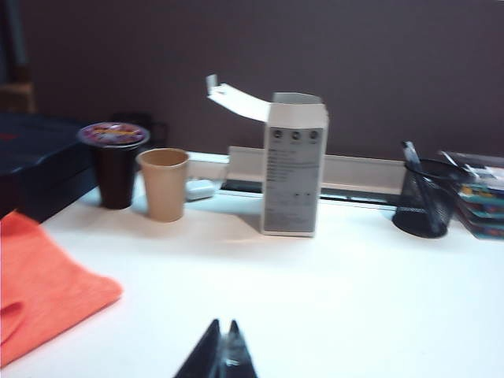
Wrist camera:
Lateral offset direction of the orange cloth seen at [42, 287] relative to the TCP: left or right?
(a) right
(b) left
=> b
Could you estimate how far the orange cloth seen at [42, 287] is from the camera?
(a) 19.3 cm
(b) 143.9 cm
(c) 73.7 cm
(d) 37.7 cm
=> d
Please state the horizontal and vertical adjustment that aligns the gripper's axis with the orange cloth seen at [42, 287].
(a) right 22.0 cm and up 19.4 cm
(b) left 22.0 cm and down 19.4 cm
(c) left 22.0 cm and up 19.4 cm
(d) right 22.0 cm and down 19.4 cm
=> b
